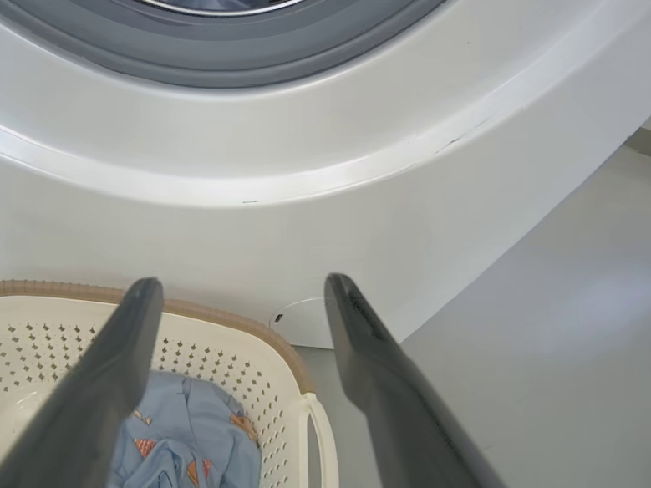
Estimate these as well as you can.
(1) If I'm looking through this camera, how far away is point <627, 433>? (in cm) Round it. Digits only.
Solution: 58
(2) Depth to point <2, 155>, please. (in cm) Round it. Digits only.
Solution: 21
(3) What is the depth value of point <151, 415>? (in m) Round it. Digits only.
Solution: 0.34
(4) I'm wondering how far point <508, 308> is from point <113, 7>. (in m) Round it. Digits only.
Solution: 0.63
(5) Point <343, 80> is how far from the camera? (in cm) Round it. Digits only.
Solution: 23
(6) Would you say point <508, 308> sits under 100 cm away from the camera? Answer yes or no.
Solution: yes
